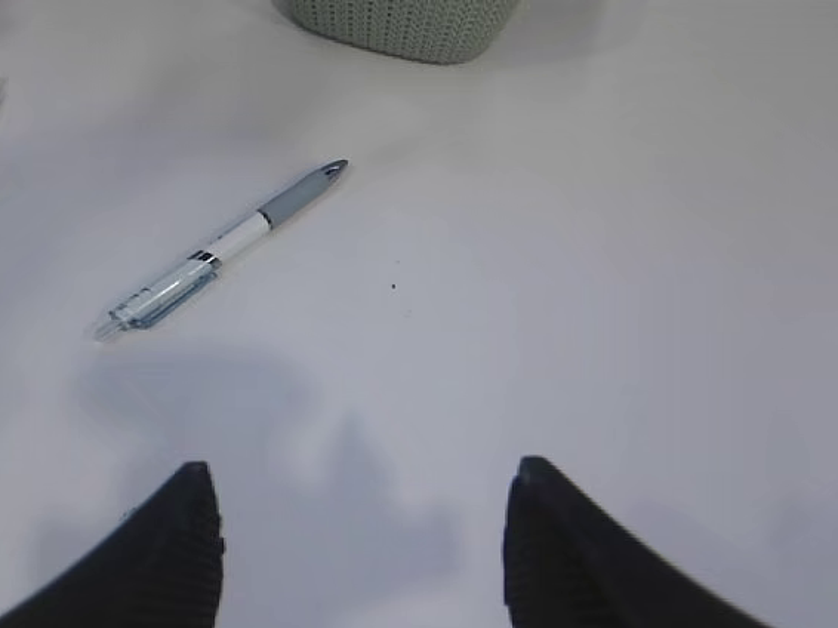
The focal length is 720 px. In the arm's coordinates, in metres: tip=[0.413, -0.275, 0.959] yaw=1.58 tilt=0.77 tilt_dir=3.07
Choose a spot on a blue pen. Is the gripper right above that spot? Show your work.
Blue pen: pixel (219, 252)
Where the gripper would land: (316, 540)
Gap right in the picture ≈ -0.045 m
Gap up in the picture ≈ 0.128 m
Picture right, in the arm's axes = (cos(yaw), sin(yaw)) = (cos(1.58), sin(1.58)) = (-0.009, 1.000)
Picture up, in the arm's axes = (-sin(yaw), cos(yaw)) = (-1.000, -0.009)
Move = gap right × picture right + gap up × picture up = -0.045 × (-0.009, 1.000) + 0.128 × (-1.000, -0.009) = (-0.128, -0.046) m
Target = tip + move = (0.413, -0.275) + (-0.128, -0.046) = (0.285, -0.321) m
Distance to move = √((-0.128)² + (-0.046)²) = 0.136 m
Lined up (within 0.02 m)? 0.136 ≥ 0.02, so no
